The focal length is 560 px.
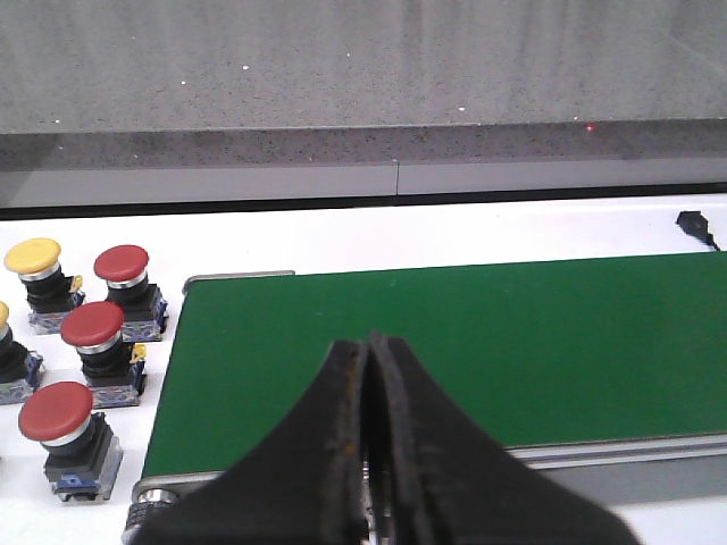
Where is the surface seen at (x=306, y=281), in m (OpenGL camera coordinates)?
(-0.042, -0.024, -0.402)

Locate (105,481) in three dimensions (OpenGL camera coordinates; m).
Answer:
(-0.159, -0.144, -0.344)

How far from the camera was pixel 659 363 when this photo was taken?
0.343 meters

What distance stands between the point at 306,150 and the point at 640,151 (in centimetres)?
33.6

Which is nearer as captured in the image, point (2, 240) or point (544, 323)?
point (544, 323)

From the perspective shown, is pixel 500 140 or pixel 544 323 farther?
pixel 500 140

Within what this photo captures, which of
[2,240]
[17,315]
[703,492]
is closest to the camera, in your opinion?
[703,492]

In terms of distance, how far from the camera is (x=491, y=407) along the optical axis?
319 millimetres

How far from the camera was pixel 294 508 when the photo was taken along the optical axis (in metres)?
0.058

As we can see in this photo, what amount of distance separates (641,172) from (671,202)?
4.7 centimetres

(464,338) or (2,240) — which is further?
(2,240)

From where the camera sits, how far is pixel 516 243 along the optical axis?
21.54 inches

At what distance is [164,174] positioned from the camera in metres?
0.561

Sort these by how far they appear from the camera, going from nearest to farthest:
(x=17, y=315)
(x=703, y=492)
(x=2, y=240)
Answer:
1. (x=703, y=492)
2. (x=17, y=315)
3. (x=2, y=240)

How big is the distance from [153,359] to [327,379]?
0.378 metres

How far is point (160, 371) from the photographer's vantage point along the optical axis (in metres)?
0.425

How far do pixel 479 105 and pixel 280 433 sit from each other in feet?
1.766

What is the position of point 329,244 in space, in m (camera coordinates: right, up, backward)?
(-0.034, 0.003, -0.547)

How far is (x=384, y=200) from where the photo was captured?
603 mm

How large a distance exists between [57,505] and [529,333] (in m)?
0.315

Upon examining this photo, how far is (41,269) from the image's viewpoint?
1.354ft

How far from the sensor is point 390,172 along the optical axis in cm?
57.8

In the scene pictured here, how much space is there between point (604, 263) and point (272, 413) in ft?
0.868
